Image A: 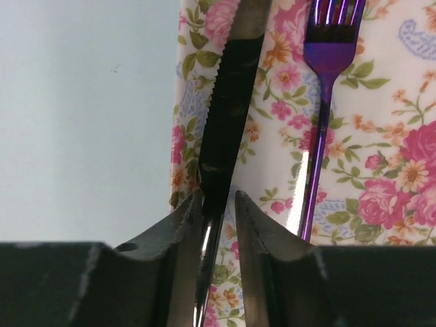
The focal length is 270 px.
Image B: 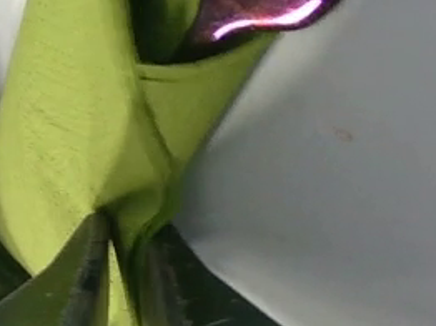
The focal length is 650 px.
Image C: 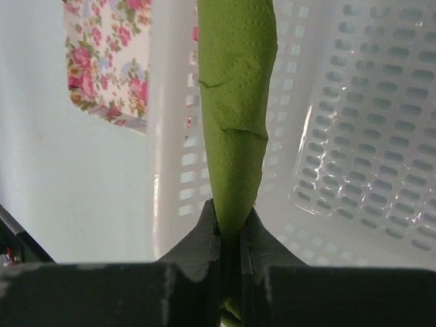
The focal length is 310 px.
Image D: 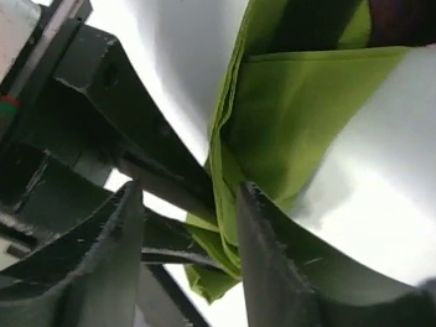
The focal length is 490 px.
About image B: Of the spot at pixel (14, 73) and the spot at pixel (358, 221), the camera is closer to the spot at pixel (358, 221).
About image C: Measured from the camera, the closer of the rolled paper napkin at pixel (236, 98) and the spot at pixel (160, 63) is the rolled paper napkin at pixel (236, 98).
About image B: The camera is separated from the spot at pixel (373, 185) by 0.099 metres.
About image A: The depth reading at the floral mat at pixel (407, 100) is 0.130 metres.
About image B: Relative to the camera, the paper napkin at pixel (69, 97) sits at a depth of 0.126 metres.
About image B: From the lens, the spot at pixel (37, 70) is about 0.129 metres away.
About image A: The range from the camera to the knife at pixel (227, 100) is 0.135 metres.
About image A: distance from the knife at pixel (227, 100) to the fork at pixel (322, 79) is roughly 0.046 metres
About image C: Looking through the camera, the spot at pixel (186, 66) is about 0.145 metres away.
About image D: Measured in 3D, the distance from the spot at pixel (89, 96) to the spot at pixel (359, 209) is 0.101 metres.
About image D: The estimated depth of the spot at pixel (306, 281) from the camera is 0.076 metres.
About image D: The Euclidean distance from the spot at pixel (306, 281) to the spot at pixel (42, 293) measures 0.038 metres.
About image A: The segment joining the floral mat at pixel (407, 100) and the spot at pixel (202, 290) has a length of 0.152 metres.
